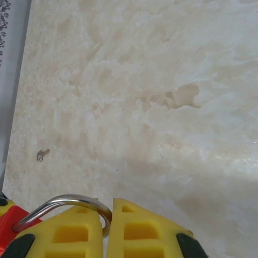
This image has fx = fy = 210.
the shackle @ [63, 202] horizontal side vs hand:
left
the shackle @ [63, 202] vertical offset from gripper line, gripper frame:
0.014 m up
